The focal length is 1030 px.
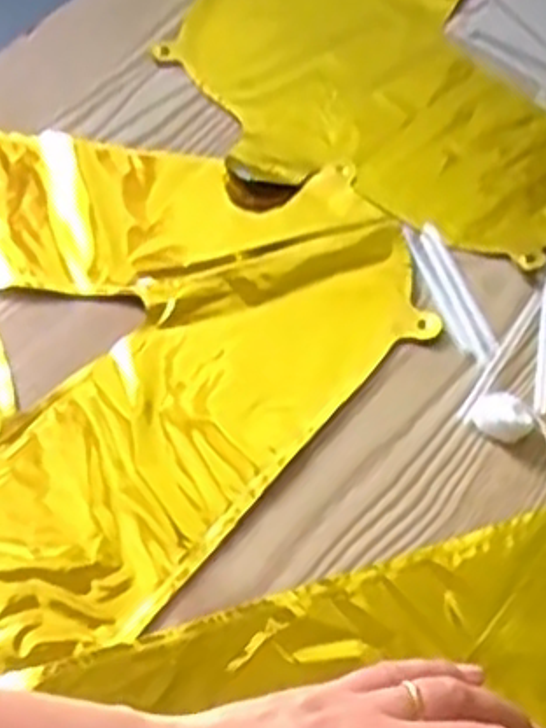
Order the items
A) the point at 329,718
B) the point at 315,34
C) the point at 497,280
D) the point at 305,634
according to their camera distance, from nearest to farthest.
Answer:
the point at 329,718, the point at 305,634, the point at 497,280, the point at 315,34

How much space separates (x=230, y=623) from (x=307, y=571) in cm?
3.9

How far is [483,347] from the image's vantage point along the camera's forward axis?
471mm

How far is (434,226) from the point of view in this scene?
0.517 m

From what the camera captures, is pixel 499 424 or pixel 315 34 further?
pixel 315 34

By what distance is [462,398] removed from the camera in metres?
0.453

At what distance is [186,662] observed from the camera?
35.9 centimetres

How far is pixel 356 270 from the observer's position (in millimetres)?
500

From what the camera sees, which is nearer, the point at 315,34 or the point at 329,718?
the point at 329,718

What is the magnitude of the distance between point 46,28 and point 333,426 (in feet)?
1.030

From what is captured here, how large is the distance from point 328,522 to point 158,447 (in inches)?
3.04

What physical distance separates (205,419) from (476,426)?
0.378ft

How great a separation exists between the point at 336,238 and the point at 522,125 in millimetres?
135

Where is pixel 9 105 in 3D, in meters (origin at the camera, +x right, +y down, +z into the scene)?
(-0.140, -0.135, 0.565)

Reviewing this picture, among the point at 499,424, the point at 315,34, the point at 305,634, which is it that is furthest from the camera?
the point at 315,34

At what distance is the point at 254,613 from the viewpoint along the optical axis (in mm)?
377

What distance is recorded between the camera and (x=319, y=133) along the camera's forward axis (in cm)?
56.5

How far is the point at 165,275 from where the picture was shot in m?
0.489

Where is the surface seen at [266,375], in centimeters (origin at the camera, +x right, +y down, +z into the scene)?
(-0.3, 0.6, 44.9)

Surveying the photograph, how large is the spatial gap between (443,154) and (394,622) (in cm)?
27.3

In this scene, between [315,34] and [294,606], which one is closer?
[294,606]

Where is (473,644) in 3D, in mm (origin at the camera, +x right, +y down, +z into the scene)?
(75, 105, 377)

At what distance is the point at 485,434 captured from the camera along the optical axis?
1.434 ft
